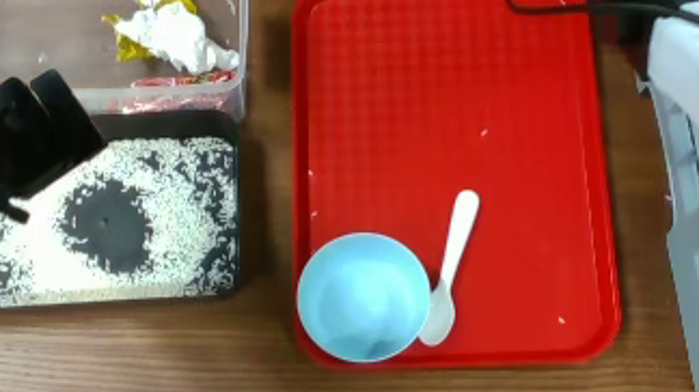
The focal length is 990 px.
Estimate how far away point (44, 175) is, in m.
0.653
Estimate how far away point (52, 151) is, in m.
0.650
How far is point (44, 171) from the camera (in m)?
0.649
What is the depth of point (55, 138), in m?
0.650
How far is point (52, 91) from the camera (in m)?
0.679
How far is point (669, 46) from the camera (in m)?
0.619
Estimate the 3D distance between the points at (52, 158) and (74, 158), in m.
0.022
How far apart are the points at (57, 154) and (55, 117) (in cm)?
3.6
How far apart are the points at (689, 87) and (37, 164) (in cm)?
42.1
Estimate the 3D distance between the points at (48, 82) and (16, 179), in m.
0.077
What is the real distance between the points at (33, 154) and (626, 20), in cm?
40.2
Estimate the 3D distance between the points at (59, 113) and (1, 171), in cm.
7.2
